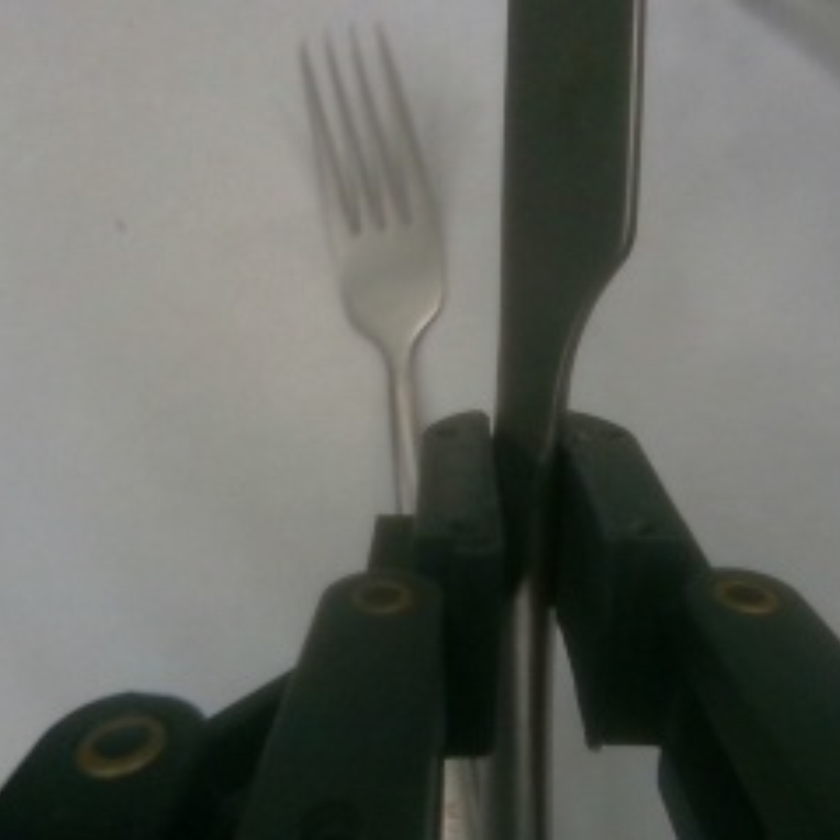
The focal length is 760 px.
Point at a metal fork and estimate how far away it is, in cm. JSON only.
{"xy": [379, 197], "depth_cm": 17.4}
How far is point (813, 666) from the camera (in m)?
0.060
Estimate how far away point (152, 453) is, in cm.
17.4
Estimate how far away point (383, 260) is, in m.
0.172
